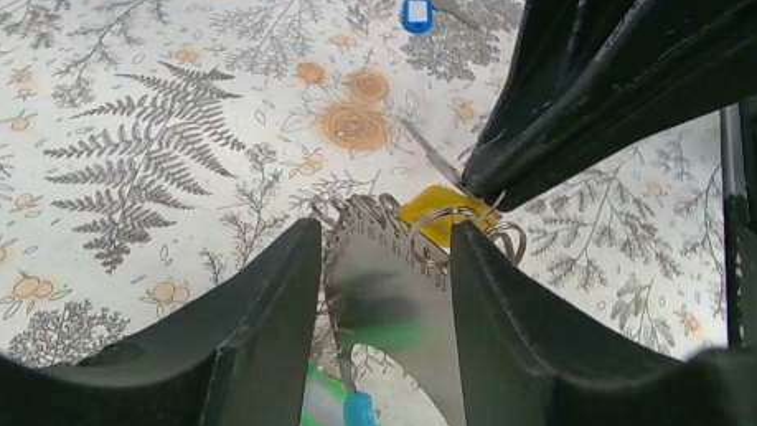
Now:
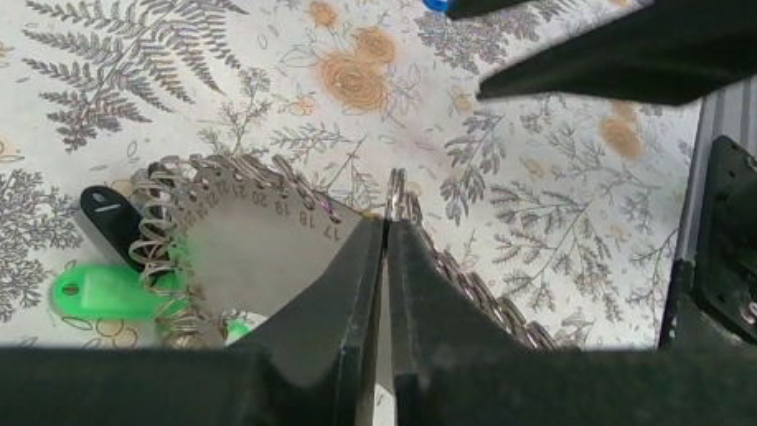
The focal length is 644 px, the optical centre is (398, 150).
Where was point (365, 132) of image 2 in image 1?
[376, 170]
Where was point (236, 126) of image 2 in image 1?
[254, 202]
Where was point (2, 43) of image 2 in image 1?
[31, 195]
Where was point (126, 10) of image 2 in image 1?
[131, 130]
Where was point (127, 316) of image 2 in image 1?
hidden
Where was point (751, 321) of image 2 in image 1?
out of view
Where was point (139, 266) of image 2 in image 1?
hidden
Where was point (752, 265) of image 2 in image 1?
out of view
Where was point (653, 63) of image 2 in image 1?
moved
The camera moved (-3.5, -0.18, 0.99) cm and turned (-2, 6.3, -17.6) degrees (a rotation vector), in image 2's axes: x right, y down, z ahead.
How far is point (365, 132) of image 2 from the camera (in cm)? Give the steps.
In image 1: (376, 170)
Lens distortion: small
With the camera's turn undone = (376, 170) rotated by (2, -6.3, 17.6) degrees = (304, 129)
Parallax in x = 304 − 365 = -61 px
Pixels from centre = 304 − 398 = -94 px
Depth = (focal length × move right − pixels from centre × move ahead) / parallax = (644 × (-3.5) − (-94) × 0.99) / (-61) = (-2254 − (-93.06)) / (-61) = -2160.94 / (-61) = 35.4 cm
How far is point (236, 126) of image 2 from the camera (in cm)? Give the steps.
In image 1: (254, 202)
Lens distortion: small
With the camera's turn undone = (254, 202) rotated by (2, -6.3, 17.6) degrees = (173, 123)
Parallax in x = 173 − 236 = -63 px
Pixels from centre = 173 − 398 = -225 px
Depth = (focal length × move right − pixels from centre × move ahead) / parallax = (644 × (-3.5) − (-225) × 0.99) / (-63) = (-2254 − (-222.75)) / (-63) = -2031.25 / (-63) = 32.2 cm
